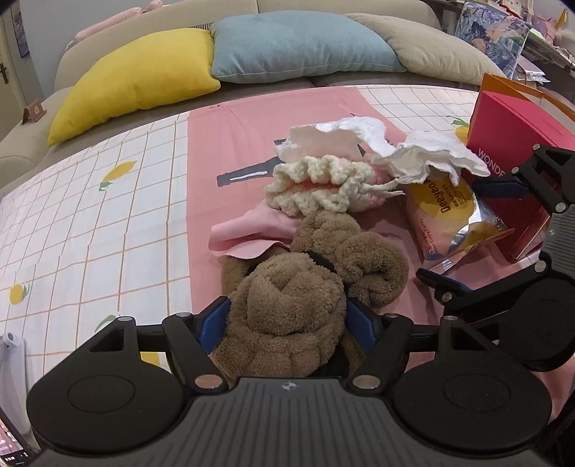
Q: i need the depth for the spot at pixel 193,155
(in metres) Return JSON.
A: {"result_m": 0.319}
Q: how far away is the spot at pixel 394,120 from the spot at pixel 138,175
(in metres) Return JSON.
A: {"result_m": 0.377}
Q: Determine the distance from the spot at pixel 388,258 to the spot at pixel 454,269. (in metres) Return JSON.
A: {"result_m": 0.094}
